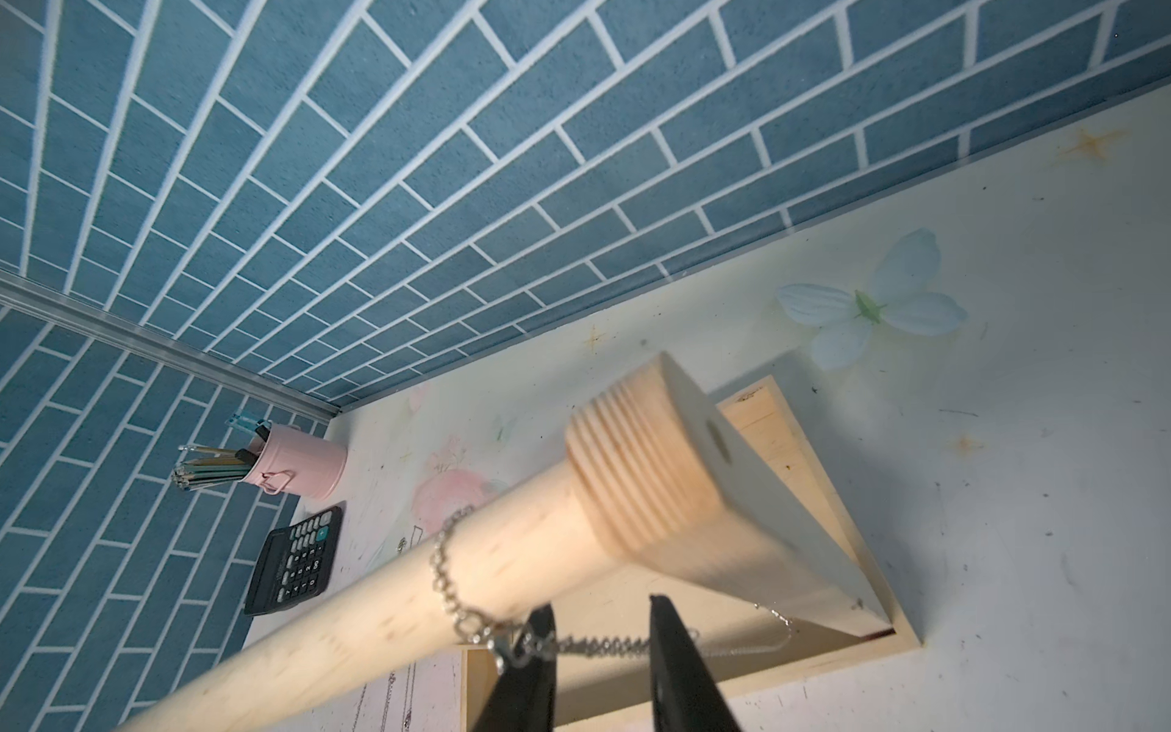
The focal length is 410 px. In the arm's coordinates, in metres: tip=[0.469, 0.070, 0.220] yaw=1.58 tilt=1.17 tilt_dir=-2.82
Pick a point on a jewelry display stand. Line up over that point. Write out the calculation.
Jewelry display stand: at (354, 609)
Spot straight below the gripper: (593, 613)
Gap right in the picture ≈ -0.023 m
Gap up in the picture ≈ -0.003 m
Picture right, in the arm's axes = (cos(yaw), sin(yaw)) = (cos(1.58), sin(1.58)) = (-0.009, 1.000)
Picture up, in the arm's axes = (-sin(yaw), cos(yaw)) = (-1.000, -0.009)
Move = gap right * picture right + gap up * picture up = -0.023 * (-0.009, 1.000) + (-0.003) * (-1.000, -0.009) = (0.003, -0.023) m
Goal = tip + move = (0.469, 0.070) + (0.003, -0.023) = (0.472, 0.047) m
Length of the move = sqrt(0.003^2 + (-0.023)^2) = 0.023 m
Already lined up (within 0.02 m)? 0.023 >= 0.02, so no
